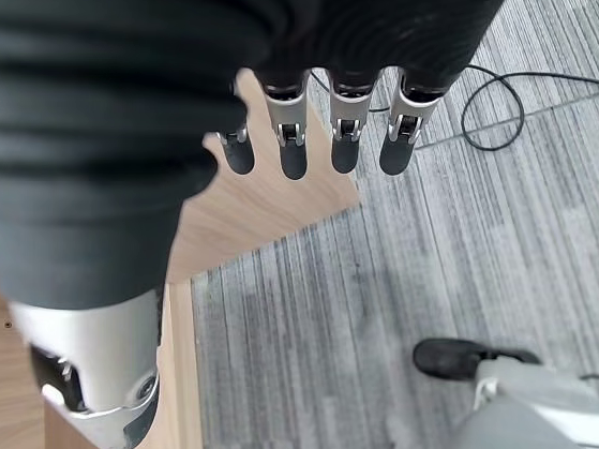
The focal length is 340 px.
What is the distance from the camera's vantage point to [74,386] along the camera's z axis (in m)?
0.075

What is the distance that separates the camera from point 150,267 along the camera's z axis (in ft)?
0.237

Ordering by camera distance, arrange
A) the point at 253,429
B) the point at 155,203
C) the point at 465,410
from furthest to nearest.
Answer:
the point at 253,429
the point at 465,410
the point at 155,203

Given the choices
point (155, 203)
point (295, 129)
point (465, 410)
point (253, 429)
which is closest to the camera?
point (155, 203)

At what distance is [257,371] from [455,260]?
42.1 cm

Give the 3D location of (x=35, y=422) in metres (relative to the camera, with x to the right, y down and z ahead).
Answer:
(-0.544, 0.409, 0.640)

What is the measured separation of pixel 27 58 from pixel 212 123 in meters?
0.030

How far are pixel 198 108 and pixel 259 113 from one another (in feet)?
0.935

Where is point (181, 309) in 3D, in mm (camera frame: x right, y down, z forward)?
(-246, 177, 684)

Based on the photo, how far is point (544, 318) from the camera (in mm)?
544

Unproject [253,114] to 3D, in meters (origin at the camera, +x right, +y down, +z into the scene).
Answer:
(-0.044, -0.105, 0.330)

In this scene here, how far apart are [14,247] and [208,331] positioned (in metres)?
0.695

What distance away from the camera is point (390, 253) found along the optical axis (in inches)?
24.94

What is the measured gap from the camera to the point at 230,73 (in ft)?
0.209

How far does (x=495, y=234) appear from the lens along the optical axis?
23.38 inches

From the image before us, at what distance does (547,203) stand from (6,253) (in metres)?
0.696

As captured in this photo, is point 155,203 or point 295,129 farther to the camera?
point 295,129

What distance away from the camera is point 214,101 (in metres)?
0.064

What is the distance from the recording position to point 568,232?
0.564 metres

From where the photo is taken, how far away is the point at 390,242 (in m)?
0.638

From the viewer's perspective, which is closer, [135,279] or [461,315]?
[135,279]

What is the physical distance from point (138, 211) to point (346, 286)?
604 millimetres

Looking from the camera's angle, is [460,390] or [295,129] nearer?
[295,129]
